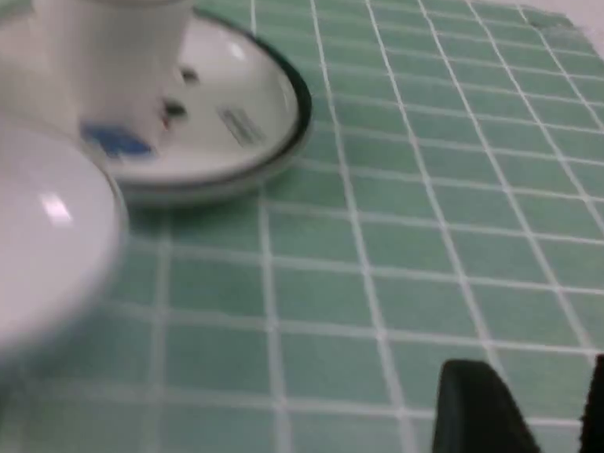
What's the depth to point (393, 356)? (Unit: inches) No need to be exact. About 12 inches
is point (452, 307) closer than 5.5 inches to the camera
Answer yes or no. No
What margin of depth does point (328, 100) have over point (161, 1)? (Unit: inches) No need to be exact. About 5 inches
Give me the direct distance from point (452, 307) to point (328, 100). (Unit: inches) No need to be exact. About 7 inches
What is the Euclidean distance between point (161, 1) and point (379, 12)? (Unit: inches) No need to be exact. About 12 inches
